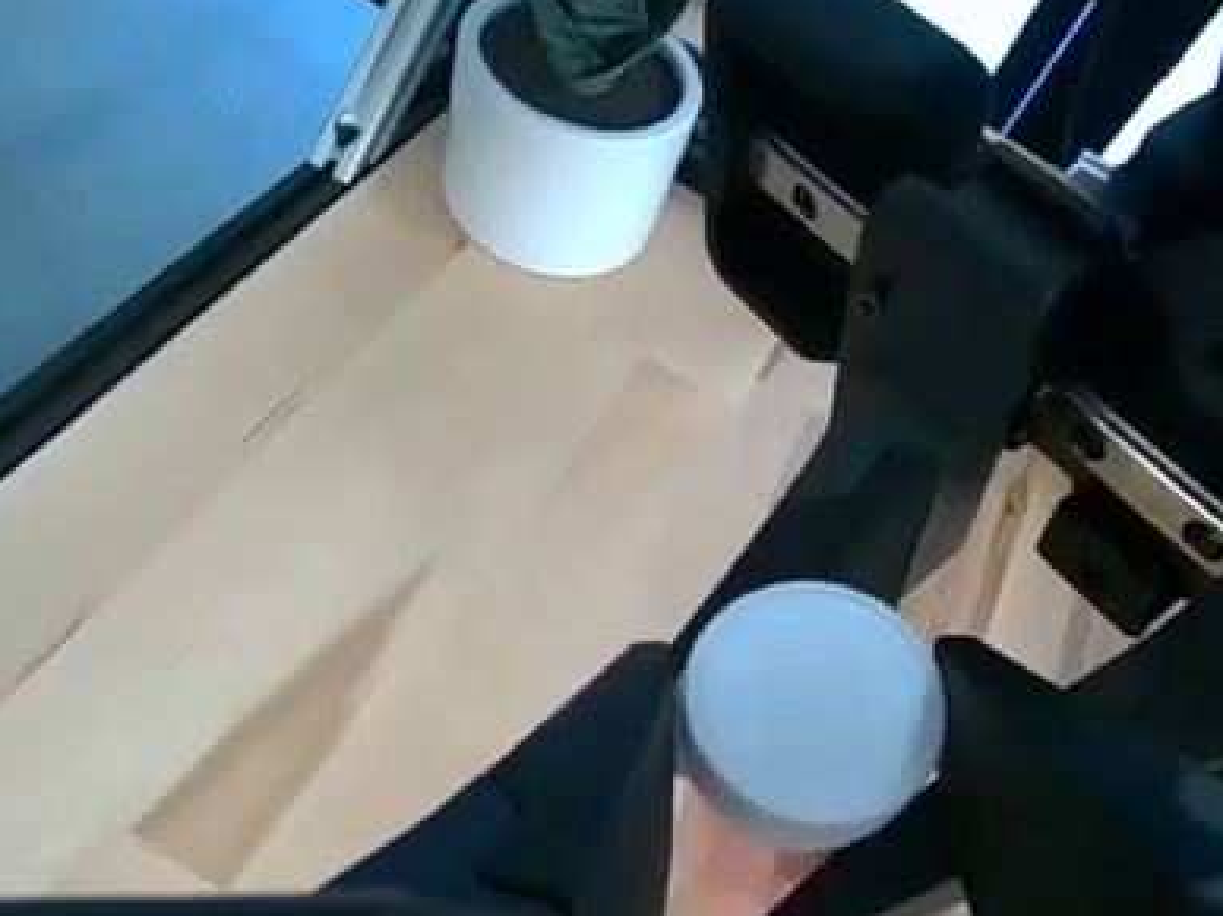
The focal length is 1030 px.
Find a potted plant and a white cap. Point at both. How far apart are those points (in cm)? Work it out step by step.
Potted plant: at (576, 74), depth ≈ 38.4 cm
White cap: at (807, 693), depth ≈ 9.9 cm
Gap in the image plane ≈ 19.2 cm
Depth gap = 38.4 − 9.9 = 28.5 cm
Total distance = √(gap in the image plane² + depth gap²) = √(19.2² + 28.5²) = 34.4 cm
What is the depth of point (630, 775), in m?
0.07
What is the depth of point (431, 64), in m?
0.43
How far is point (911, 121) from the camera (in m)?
0.14
